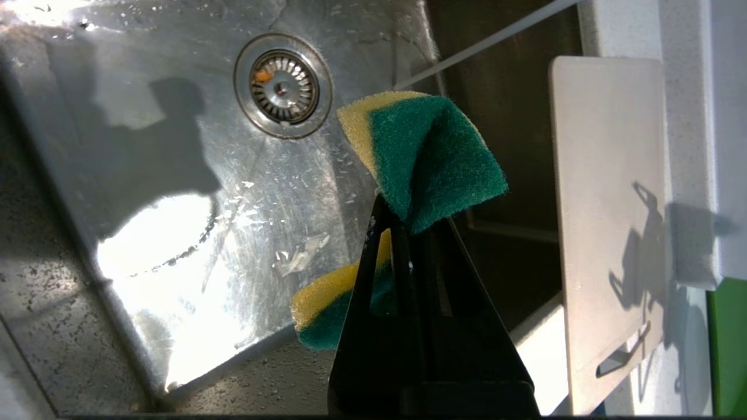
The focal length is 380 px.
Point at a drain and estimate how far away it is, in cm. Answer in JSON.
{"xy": [281, 76], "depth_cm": 44.0}
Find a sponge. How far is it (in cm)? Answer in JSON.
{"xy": [416, 140], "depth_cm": 11.2}
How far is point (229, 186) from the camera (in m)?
0.407
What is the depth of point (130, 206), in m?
0.354
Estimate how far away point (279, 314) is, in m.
0.443
